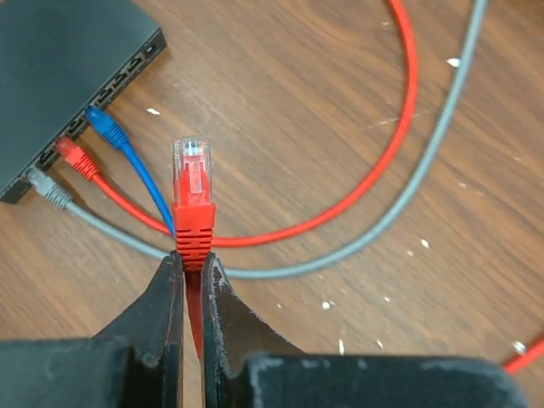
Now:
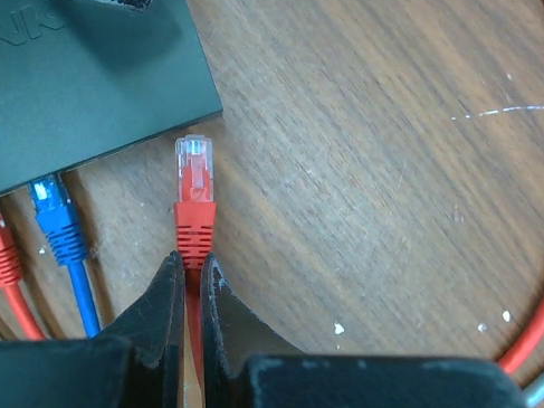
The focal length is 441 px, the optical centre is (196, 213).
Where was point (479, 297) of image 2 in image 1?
[404, 233]
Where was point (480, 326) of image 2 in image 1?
[410, 252]
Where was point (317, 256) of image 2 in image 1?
[296, 219]
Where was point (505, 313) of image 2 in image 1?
[423, 241]
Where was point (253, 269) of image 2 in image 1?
[257, 232]
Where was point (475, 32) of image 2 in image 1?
[363, 82]
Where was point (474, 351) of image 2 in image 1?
[409, 270]
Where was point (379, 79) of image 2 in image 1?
[314, 113]
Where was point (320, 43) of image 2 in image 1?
[277, 98]
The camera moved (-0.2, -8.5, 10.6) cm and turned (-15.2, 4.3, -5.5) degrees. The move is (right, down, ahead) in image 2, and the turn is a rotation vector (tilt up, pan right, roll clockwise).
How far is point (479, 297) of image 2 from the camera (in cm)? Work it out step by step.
Match in image 1: (404, 233)
Lens distortion: small
With the camera's turn undone = (404, 233) rotated by (15.2, -4.3, 5.5) degrees = (371, 134)
Parallax in y = 134 − 297 = -163 px
Pixels from centre = 134 − 213 = -79 px
Depth = (focal length × move down − pixels from centre × move ahead) / parallax = (441 × (-8.5) − (-79) × 10.6) / (-163) = (-3748.5 − (-837.4)) / (-163) = -2911.1 / (-163) = 17.9 cm
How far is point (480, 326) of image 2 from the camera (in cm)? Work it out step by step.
Match in image 1: (410, 252)
Lens distortion: small
With the camera's turn undone = (410, 252) rotated by (15.2, -4.3, 5.5) degrees = (373, 153)
Parallax in y = 153 − 326 = -173 px
Pixels from centre = 153 − 213 = -60 px
Depth = (focal length × move down − pixels from centre × move ahead) / parallax = (441 × (-8.5) − (-60) × 10.6) / (-173) = (-3748.5 − (-636)) / (-173) = -3112.5 / (-173) = 18.0 cm
